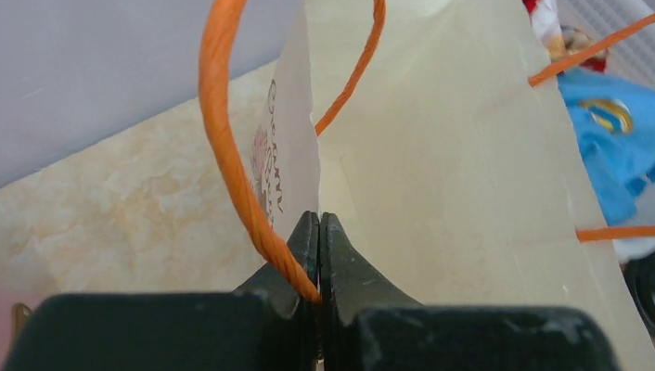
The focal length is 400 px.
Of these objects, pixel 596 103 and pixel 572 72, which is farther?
pixel 572 72

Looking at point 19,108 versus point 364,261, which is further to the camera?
point 19,108

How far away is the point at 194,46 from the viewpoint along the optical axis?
1.322 feet

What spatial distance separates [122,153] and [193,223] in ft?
0.366

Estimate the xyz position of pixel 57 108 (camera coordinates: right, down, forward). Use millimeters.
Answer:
(-251, -71, 364)

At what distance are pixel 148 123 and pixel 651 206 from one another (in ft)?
1.774

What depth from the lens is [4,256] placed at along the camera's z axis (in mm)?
368

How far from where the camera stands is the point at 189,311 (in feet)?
0.111

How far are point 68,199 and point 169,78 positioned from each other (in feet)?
0.525

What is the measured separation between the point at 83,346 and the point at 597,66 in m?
0.618

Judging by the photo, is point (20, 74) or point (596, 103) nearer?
point (20, 74)

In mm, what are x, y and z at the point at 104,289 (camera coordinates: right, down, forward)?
(-209, 97, 371)

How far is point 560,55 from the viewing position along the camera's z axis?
40.1cm

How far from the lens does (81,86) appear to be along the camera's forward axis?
14.13 inches

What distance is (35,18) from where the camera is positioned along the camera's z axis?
282mm

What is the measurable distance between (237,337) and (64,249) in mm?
426

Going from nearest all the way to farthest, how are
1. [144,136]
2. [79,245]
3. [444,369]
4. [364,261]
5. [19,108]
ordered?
[444,369], [364,261], [19,108], [79,245], [144,136]

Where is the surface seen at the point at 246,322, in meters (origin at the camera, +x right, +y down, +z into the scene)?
(-0.007, 0.012, 0.035)

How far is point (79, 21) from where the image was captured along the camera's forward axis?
1.001ft

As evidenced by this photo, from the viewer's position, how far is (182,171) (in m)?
0.425

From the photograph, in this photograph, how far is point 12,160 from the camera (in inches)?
15.05

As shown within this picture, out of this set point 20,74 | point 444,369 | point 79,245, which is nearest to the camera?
point 444,369

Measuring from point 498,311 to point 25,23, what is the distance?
1.192 ft
